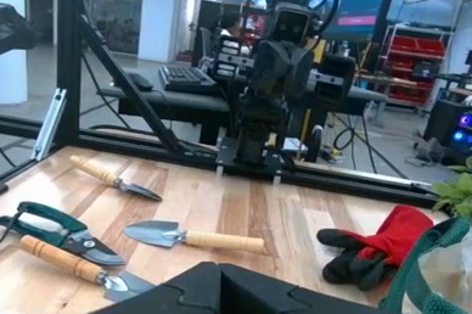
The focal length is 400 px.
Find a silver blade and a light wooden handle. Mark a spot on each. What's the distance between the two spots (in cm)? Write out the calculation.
Silver blade: pixel (151, 233), depth ≈ 49.7 cm
Light wooden handle: pixel (38, 247), depth ≈ 40.2 cm
Gap across the image ≈ 10.8 cm
Depth gap = 49.7 − 40.2 = 9.5 cm
Total distance = √(gap across the image² + depth gap²) = √(10.8² + 9.5²) = 14.4 cm
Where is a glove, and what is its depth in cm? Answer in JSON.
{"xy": [367, 263], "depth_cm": 42.3}
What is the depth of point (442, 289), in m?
0.262
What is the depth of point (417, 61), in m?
4.782
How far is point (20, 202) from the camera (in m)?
0.532
